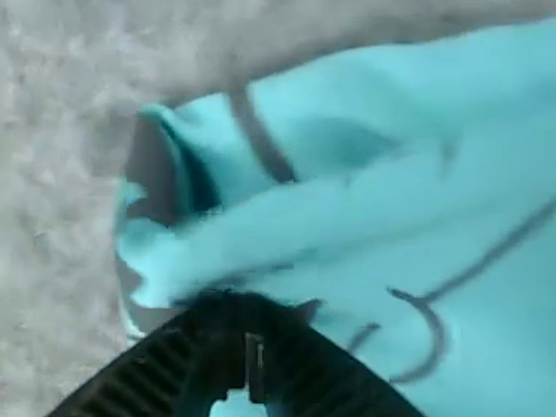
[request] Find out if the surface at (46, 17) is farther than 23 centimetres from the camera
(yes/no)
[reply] no
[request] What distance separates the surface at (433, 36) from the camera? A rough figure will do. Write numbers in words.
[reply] twelve centimetres
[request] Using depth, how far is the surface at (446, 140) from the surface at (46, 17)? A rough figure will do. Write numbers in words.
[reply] eight centimetres
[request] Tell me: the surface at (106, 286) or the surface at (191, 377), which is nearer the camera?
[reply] the surface at (191, 377)
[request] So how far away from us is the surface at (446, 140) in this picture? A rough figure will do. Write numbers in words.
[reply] twelve centimetres
